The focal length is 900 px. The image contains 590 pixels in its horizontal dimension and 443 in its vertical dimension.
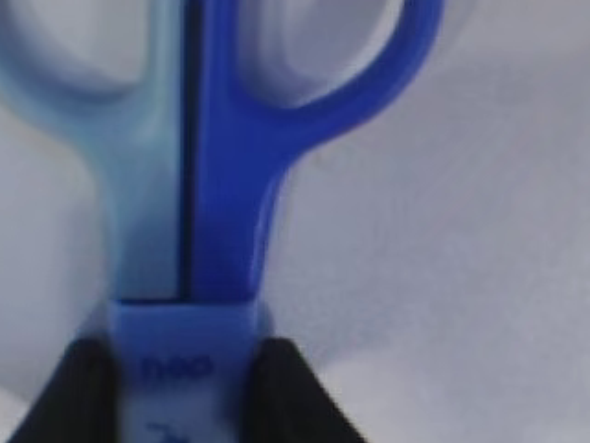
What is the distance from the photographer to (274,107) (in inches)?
3.92

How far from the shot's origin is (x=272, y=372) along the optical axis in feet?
0.353

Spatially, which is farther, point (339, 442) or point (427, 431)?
point (427, 431)

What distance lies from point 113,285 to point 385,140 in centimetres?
3.7

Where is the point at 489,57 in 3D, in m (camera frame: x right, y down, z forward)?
(0.022, -0.019, 0.107)

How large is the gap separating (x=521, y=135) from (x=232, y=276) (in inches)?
1.52

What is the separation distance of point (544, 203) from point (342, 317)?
29 millimetres

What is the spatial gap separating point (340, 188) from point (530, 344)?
35 mm

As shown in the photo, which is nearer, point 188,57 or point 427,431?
point 188,57

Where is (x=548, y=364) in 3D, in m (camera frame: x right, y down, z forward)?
(0.034, 0.019, 0.128)

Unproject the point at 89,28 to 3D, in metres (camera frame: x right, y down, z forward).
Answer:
(-0.023, -0.022, 0.099)

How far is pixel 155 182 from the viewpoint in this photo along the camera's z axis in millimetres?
101

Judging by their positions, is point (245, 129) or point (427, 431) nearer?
point (245, 129)

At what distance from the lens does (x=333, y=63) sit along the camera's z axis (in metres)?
0.104

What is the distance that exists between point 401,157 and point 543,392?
1.63 inches

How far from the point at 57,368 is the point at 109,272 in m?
0.020

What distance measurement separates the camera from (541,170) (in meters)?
0.115

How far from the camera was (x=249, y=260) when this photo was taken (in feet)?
0.347

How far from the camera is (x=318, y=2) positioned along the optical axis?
0.332 feet

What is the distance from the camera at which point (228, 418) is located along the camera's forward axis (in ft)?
0.368

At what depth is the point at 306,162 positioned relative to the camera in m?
0.110
